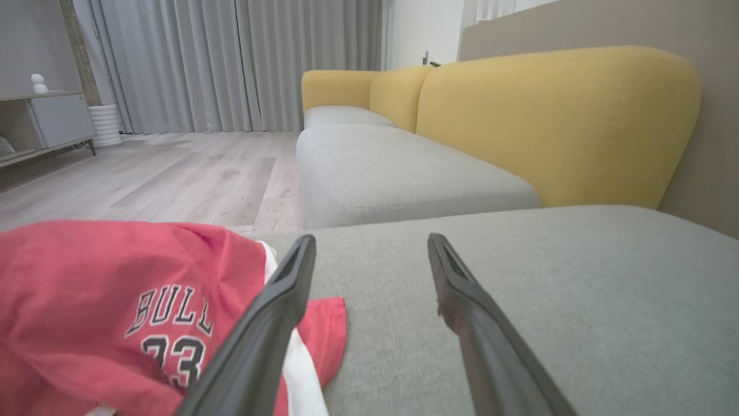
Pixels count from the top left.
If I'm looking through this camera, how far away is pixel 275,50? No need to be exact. 3.04 metres
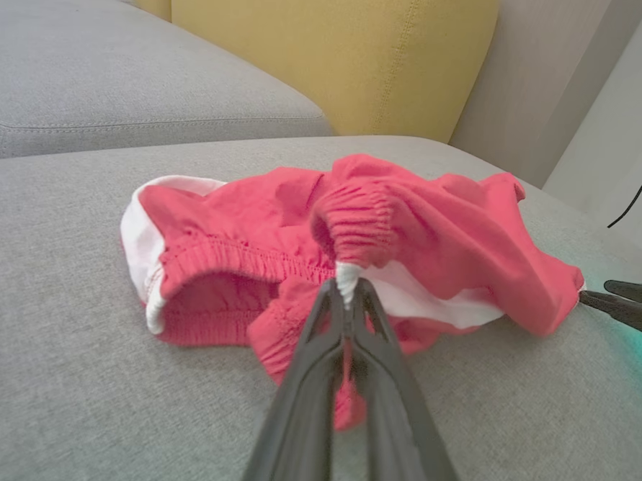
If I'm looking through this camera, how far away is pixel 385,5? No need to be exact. 0.63 metres
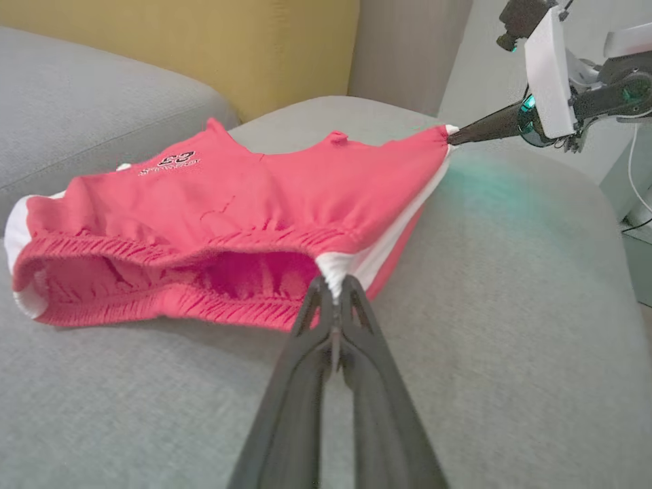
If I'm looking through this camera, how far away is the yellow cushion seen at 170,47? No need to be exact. 0.69 metres
